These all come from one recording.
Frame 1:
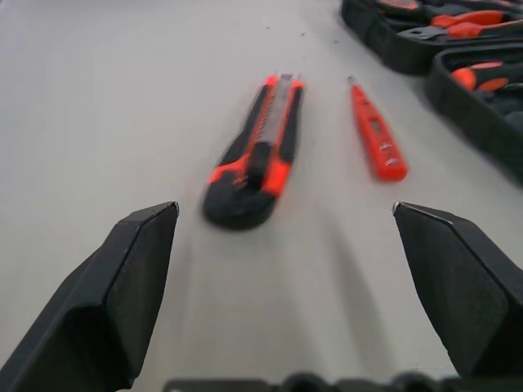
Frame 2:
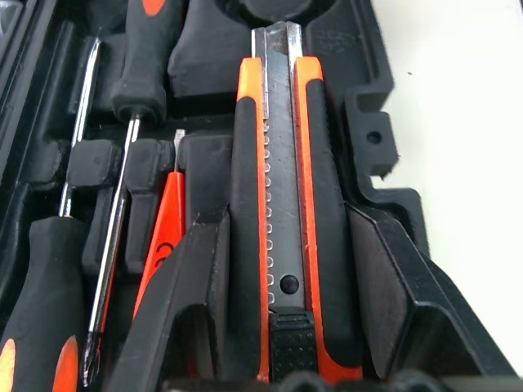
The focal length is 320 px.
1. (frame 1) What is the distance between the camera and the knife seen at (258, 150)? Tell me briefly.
About 165mm.
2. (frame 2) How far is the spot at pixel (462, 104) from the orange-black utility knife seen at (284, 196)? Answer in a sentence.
The distance is about 98mm.
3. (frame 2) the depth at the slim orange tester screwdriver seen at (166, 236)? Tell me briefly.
Maybe 105mm.
